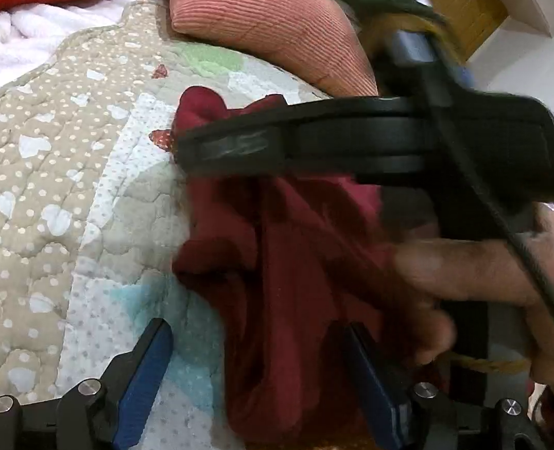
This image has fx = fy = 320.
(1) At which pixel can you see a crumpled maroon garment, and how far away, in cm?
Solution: <296, 285>, 12.4 cm
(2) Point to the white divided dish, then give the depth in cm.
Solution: I don't see a white divided dish.
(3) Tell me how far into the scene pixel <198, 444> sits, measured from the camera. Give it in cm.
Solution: The z-distance from the camera to pixel <198, 444> is 8.7 cm.
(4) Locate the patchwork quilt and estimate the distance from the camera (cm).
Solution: <18, 234>, 9.4 cm
